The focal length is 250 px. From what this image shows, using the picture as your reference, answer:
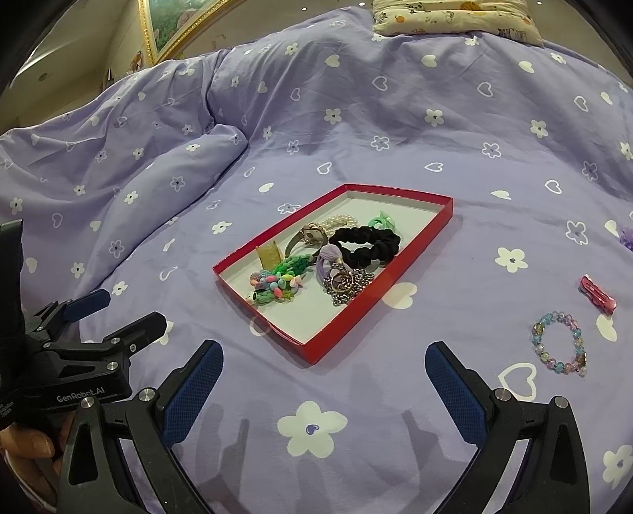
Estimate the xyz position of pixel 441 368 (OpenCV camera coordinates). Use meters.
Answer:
(0.053, 0.047, 0.087)

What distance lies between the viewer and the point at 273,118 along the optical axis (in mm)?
635

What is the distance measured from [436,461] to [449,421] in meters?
0.03

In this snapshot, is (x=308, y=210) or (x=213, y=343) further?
(x=308, y=210)

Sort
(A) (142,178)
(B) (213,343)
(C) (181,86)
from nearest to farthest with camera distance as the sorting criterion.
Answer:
(B) (213,343) → (A) (142,178) → (C) (181,86)

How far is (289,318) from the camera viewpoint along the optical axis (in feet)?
0.80

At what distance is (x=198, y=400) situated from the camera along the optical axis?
78 millimetres

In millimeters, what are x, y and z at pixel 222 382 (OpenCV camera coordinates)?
(-81, 106, 180)

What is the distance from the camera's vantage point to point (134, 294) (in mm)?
355

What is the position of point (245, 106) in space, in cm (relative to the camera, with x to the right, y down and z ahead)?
(-23.0, -48.9, 66.9)

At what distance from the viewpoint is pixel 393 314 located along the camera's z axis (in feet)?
0.68

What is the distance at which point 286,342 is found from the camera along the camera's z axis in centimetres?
19.6

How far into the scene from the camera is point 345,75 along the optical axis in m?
0.47

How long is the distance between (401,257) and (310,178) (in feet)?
1.15

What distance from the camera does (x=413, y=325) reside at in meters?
0.19

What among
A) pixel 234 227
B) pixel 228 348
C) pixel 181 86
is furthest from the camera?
pixel 181 86

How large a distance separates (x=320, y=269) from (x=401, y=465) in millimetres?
212

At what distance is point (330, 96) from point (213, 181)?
16.60 inches

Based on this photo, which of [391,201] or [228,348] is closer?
[228,348]

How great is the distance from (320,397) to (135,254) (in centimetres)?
56.6

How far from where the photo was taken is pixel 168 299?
1.028ft

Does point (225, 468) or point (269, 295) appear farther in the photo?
point (269, 295)

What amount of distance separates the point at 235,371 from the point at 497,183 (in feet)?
1.50
